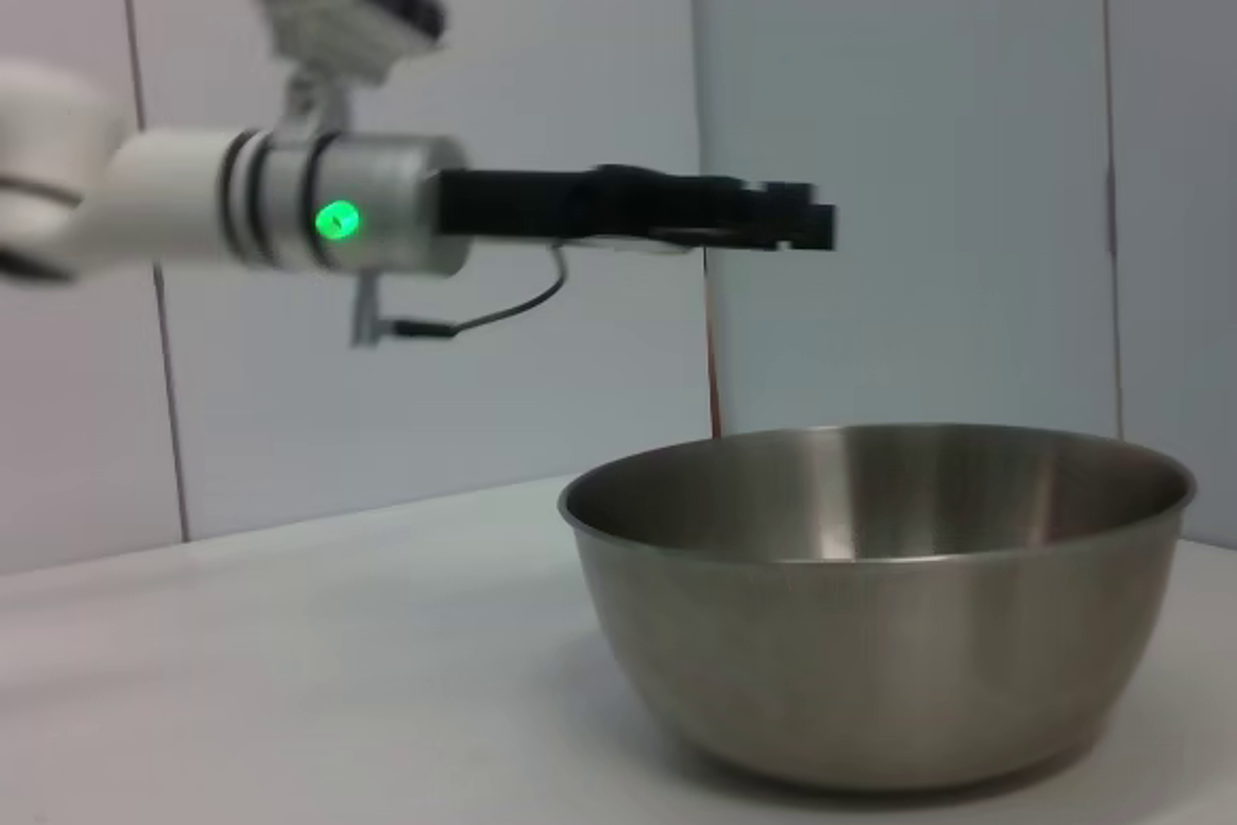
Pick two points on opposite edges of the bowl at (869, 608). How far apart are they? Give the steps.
Real size: about 17.9 cm
Edge pixels: (596, 607), (1159, 607)
Size in the image = 1159 - 596 = 563 px
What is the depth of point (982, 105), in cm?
77.5
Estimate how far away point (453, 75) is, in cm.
89.2
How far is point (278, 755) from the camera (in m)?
0.476
